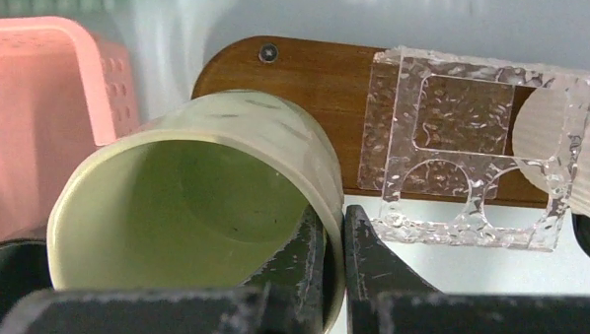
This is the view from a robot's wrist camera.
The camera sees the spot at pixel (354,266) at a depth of 3.5 in.
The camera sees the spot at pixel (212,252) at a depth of 7.0 in.
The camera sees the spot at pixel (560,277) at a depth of 13.2 in.
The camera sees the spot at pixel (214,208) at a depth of 7.3 in.
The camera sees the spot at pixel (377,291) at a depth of 2.9 in.
